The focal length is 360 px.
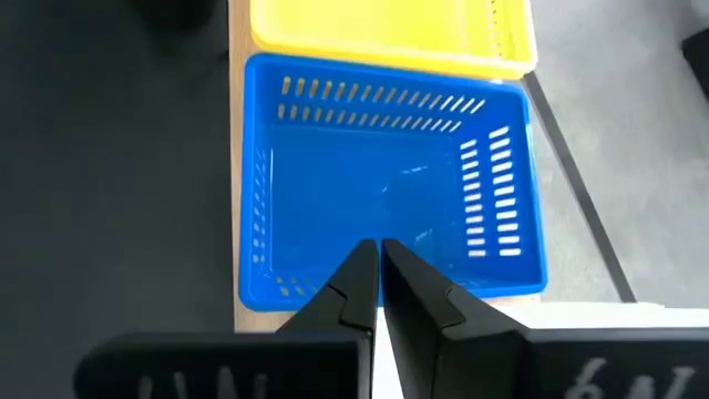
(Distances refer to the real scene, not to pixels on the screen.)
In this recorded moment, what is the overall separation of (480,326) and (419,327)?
0.047 feet

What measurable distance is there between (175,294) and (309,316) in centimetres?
31.1

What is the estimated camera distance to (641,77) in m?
1.875

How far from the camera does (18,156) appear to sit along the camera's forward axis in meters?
0.313

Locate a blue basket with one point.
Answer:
(377, 188)

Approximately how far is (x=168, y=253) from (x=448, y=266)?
26.0 cm

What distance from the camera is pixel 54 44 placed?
33.7cm

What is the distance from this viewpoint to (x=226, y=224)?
0.351 metres

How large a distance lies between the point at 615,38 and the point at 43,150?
2.404 m

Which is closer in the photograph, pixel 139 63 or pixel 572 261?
pixel 139 63

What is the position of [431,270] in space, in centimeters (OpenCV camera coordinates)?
(1.9, 1.6, 8.4)

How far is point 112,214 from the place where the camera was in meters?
0.325

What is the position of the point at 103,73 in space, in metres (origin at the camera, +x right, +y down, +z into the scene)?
(-0.235, -0.121, 0.344)

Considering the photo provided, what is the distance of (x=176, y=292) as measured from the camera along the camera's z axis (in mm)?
329

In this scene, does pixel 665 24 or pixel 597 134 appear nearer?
pixel 597 134

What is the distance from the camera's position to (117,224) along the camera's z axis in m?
0.325

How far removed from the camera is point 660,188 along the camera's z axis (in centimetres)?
176.1

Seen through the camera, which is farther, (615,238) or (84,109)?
(615,238)
